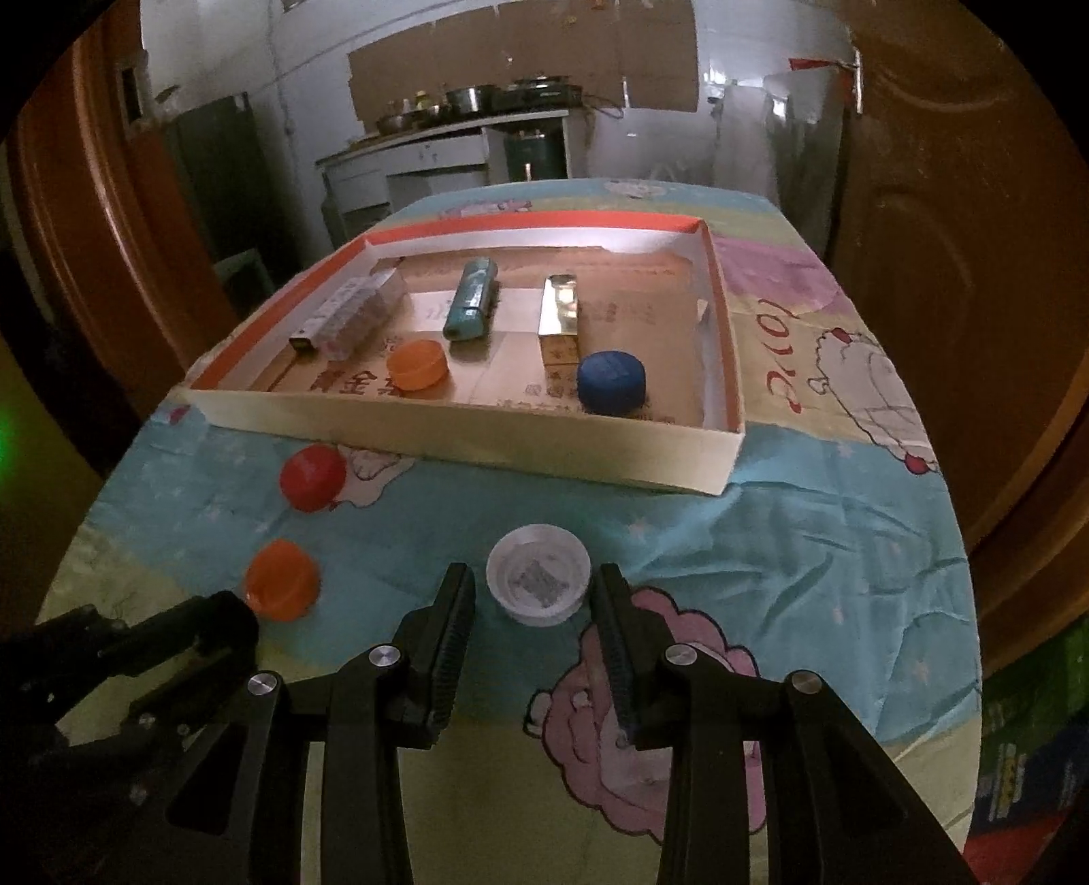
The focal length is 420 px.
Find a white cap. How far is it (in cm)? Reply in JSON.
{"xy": [538, 566], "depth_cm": 12.4}
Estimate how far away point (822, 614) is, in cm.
10.7
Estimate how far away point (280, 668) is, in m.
0.12
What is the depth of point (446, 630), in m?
0.09
